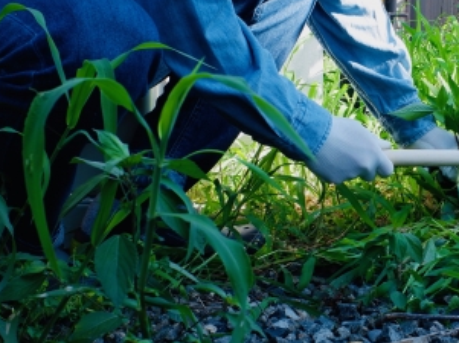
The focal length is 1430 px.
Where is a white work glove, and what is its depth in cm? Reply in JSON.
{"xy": [351, 154], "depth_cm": 171.9}
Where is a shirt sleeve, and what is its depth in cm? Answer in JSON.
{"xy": [359, 22], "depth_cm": 207.6}
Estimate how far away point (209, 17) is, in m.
1.630
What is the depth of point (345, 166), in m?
1.730
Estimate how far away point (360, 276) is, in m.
1.879
